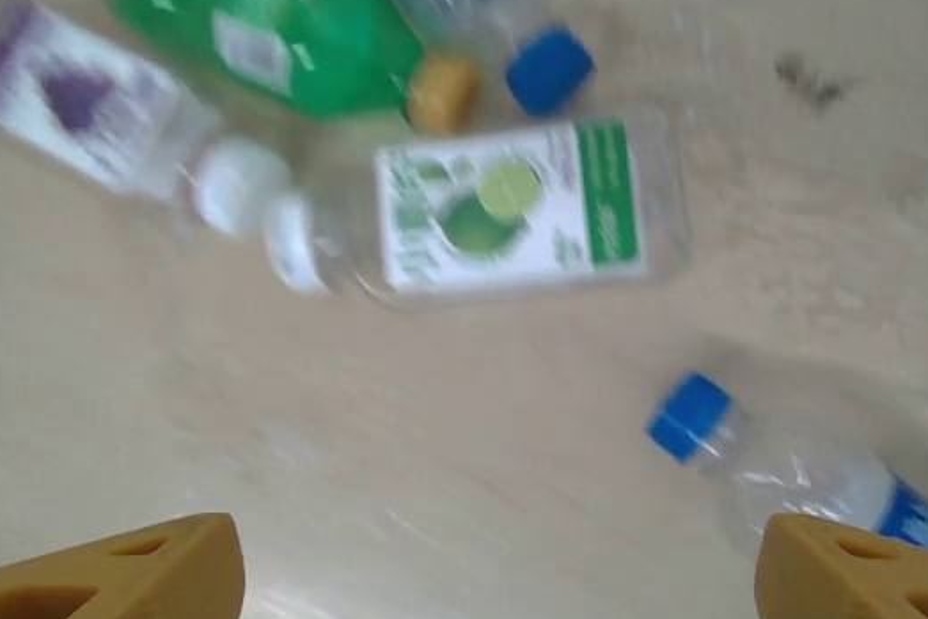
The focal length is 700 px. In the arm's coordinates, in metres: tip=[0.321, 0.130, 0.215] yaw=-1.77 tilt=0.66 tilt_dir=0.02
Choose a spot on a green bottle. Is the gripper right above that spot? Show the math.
Green bottle: pixel (286, 34)
Going straight down, the gripper lands at: (583, 461)
Offset right in the picture ≈ -0.102 m
Offset up in the picture ≈ 0.156 m
Picture right, in the arm's axes = (cos(yaw), sin(yaw)) = (cos(-1.77), sin(-1.77)) = (-0.198, -0.980)
Picture up, in the arm's axes = (-sin(yaw), cos(yaw)) = (0.980, -0.198)
Move = offset right * picture right + offset up * picture up = -0.102 * (-0.198, -0.980) + 0.156 * (0.980, -0.198) = (0.173, 0.069) m
New position = tip + move = (0.321, 0.130) + (0.173, 0.069) = (0.494, 0.199) m
Distance to move = sqrt(0.173^2 + 0.069^2) = 0.186 m
Lined up (within 0.02 m)? 0.186 >= 0.02, so no
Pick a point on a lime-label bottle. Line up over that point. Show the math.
Lime-label bottle: pixel (499, 211)
Going straight down, the gripper lands at: (583, 461)
Offset right in the picture ≈ -0.025 m
Offset up in the picture ≈ 0.091 m
Picture right, in the arm's axes = (cos(yaw), sin(yaw)) = (cos(-1.77), sin(-1.77)) = (-0.198, -0.980)
Picture up, in the arm's axes = (-sin(yaw), cos(yaw)) = (0.980, -0.198)
Move = offset right * picture right + offset up * picture up = -0.025 * (-0.198, -0.980) + 0.091 * (0.980, -0.198) = (0.094, 0.006) m
New position = tip + move = (0.321, 0.130) + (0.094, 0.006) = (0.415, 0.136) m
Distance to move = sqrt(0.094^2 + 0.006^2) = 0.094 m
Lined up before moving (within 0.02 m)? 0.094 >= 0.02, so no
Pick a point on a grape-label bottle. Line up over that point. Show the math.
Grape-label bottle: pixel (82, 96)
Going straight down, the gripper lands at: (583, 461)
Offset right in the picture ≈ -0.201 m
Offset up in the picture ≈ 0.148 m
Picture right, in the arm's axes = (cos(yaw), sin(yaw)) = (cos(-1.77), sin(-1.77)) = (-0.198, -0.980)
Picture up, in the arm's axes = (-sin(yaw), cos(yaw)) = (0.980, -0.198)
Move = offset right * picture right + offset up * picture up = -0.201 * (-0.198, -0.980) + 0.148 * (0.980, -0.198) = (0.185, 0.168) m
New position = tip + move = (0.321, 0.130) + (0.185, 0.168) = (0.506, 0.298) m
Distance to move = sqrt(0.185^2 + 0.168^2) = 0.250 m
Lined up before moving (within 0.02 m)? 0.250 >= 0.02, so no
